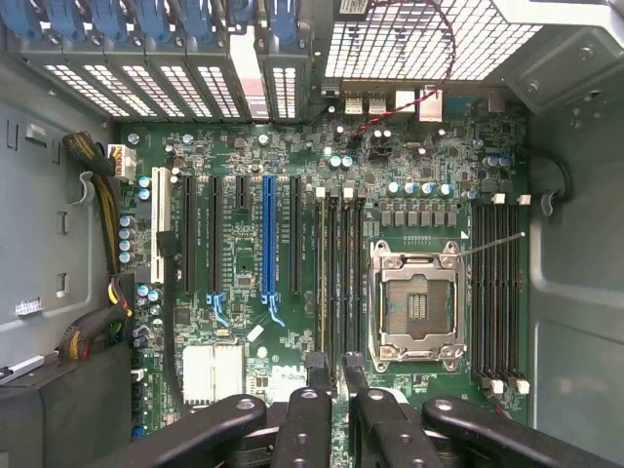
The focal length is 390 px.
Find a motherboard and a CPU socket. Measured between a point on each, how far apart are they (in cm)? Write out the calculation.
Motherboard: at (328, 236), depth ~ 29.8 cm
CPU socket: at (416, 290), depth ~ 29.9 cm
Gap in the image plane ~ 8.1 cm
Depth gap = 29.9 - 29.8 = 0.1 cm
Straight-line distance = sqrt(gap in the image plane**2 + depth gap**2) = sqrt(8.1**2 + 0.1**2) = 8.1 cm
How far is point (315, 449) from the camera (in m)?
0.079
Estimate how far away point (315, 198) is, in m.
0.299
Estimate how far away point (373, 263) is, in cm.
29.9
